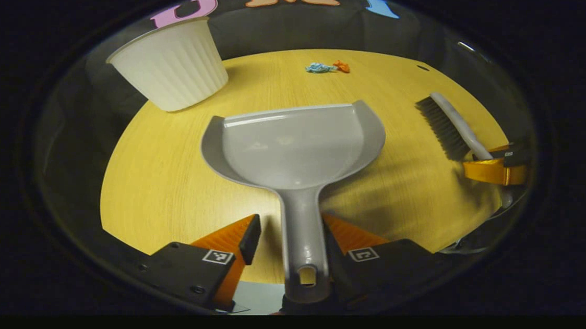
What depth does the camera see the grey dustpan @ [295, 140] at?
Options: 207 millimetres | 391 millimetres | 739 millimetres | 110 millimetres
207 millimetres
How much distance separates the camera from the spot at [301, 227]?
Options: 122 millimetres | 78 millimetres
122 millimetres
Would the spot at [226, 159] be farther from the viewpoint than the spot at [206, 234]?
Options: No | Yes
Yes
